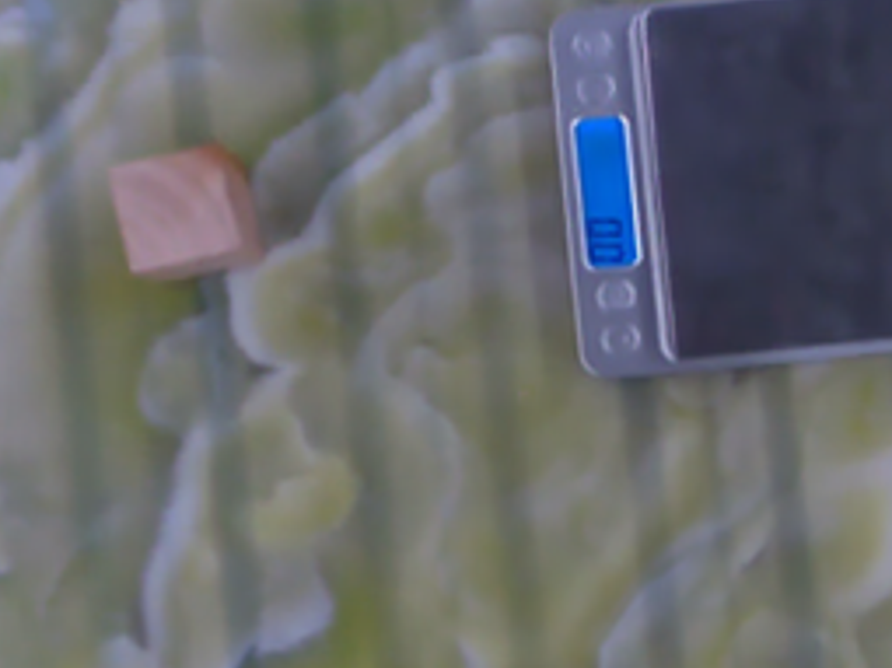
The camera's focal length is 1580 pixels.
Input: The block @ (176, 194): how wide in centimeters?
Output: roughly 3.5 cm
Input: Based on this photo, what's the distance between the block @ (176, 194) and the scale @ (781, 117) in centimeters?
Output: Approximately 17.0 cm.
